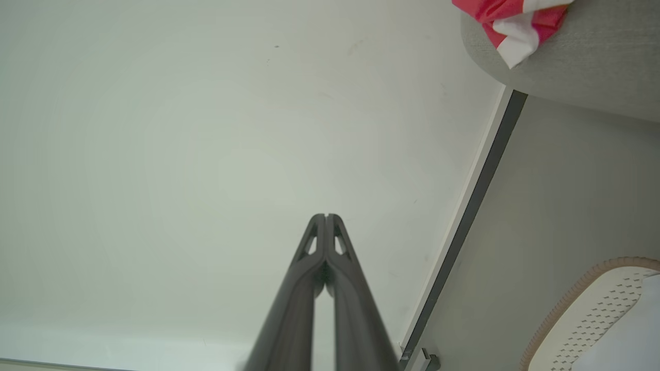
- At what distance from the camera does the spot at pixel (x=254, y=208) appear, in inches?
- Maybe 27.8 inches.
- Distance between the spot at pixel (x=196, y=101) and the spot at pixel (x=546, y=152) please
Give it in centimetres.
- ~78.7 centimetres
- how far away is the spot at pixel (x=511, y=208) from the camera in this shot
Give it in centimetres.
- It's about 62.7 centimetres away.
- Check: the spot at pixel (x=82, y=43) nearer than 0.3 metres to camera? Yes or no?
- No
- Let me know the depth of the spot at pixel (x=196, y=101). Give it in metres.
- Roughly 0.567 metres from the viewpoint.
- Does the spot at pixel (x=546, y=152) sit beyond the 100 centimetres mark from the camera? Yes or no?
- No
